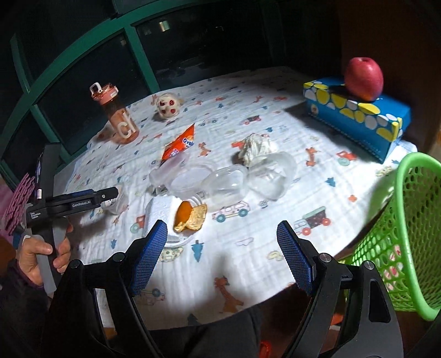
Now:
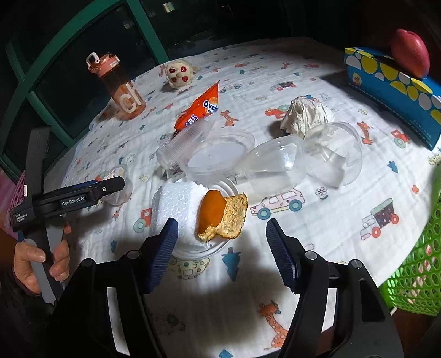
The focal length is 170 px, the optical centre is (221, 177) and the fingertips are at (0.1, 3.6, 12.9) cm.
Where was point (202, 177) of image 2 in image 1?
[180, 193]
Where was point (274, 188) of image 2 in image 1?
[227, 200]
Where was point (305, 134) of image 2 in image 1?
[253, 162]
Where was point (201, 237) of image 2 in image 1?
[176, 229]
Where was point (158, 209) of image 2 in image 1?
[149, 214]
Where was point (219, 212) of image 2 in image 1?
[188, 213]
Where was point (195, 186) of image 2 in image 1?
[175, 198]
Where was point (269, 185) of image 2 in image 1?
[224, 199]
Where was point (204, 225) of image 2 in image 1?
[178, 221]
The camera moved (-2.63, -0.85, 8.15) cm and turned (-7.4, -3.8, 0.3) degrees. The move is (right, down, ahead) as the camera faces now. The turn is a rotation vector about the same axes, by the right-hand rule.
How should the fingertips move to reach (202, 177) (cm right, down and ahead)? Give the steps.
Same point in image 1: (180, 193)
Lens distortion: too large to triangulate
Depth by eye ~ 19.4 cm
Right of the camera = (x - centre x) * depth / focal length = (202 - 221) * 19.4 / 170 = -2.2 cm
Down from the camera = (y - centre y) * depth / focal length = (177 - 177) * 19.4 / 170 = 0.0 cm
From the fingertips = (right, down, depth) - fingertips = (-2.2, 0.0, 19.4) - (0.1, 3.6, 12.9) = (-2.3, -3.6, 6.5) cm
Would closing now pinch that exact spot? no
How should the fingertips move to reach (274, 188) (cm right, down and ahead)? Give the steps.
Same point in image 1: (227, 200)
Lens distortion: small
Corrected for the turn = (227, 200) rotated by (7.4, 3.8, -0.3) degrees = (238, 178)
Parallax in x = 238 - 274 = -36 px
Pixels from centre = 238 - 221 = 17 px
Depth = (focal length * move right - pixels from centre * move ahead) / parallax = (170 * (-2.63) - 17 * 8.15) / (-36) = (-447.1 - 138.55) / (-36) = -585.65 / (-36) = 16.3 cm
Right of the camera = (x - centre x) * depth / focal length = (274 - 221) * 16.3 / 170 = 5.1 cm
Down from the camera = (y - centre y) * depth / focal length = (188 - 177) * 16.3 / 170 = 1.1 cm
From the fingertips = (right, down, depth) - fingertips = (5.1, 1.1, 16.3) - (0.1, 3.6, 12.9) = (5.0, -2.5, 3.4) cm
Would closing now pinch that exact spot? no
